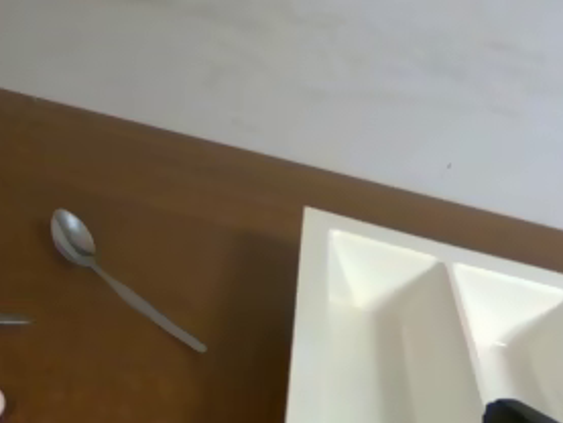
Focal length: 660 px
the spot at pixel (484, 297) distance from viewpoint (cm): 43.5
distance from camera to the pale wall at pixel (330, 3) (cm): 56.0
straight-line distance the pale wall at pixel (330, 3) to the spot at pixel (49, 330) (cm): 35.9
